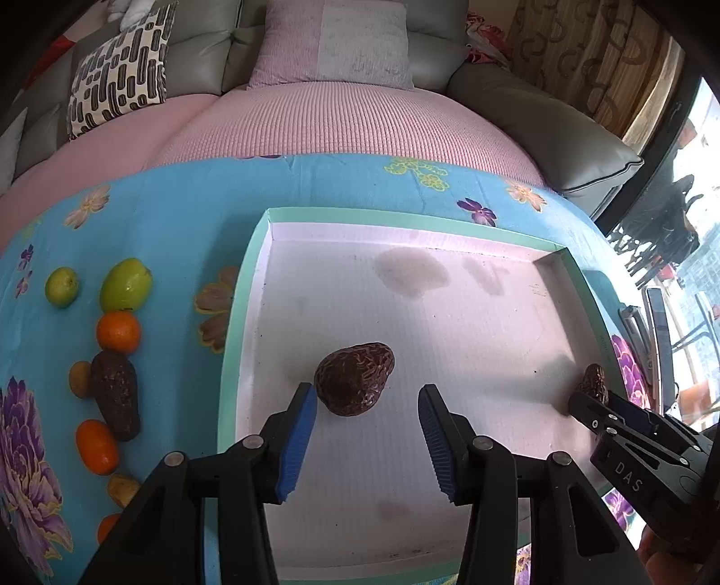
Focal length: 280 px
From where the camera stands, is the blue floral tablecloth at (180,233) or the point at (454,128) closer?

It's the blue floral tablecloth at (180,233).

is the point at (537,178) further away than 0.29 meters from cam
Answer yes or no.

Yes.

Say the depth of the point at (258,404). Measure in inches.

I'd estimate 6 inches.

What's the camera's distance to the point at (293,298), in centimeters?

That's 18 centimeters.

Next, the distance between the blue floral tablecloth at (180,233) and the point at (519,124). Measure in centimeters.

approx 68 centimeters

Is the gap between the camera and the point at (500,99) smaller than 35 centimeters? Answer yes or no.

No.

